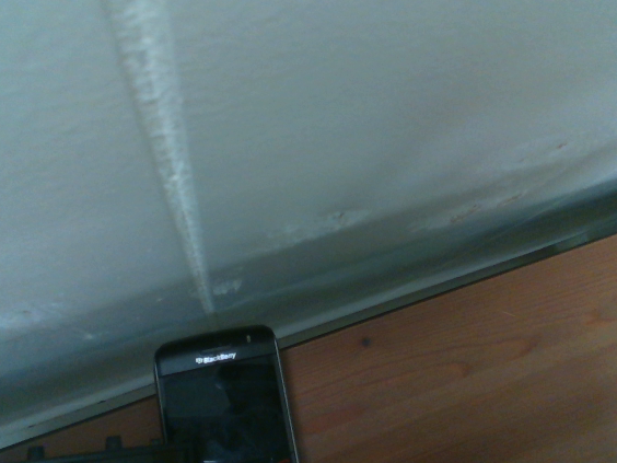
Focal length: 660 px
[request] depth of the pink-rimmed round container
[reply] I don't see any pink-rimmed round container in this image.
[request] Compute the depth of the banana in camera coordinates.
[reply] There isn't a banana in this view.
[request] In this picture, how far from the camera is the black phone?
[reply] 12.0 in.
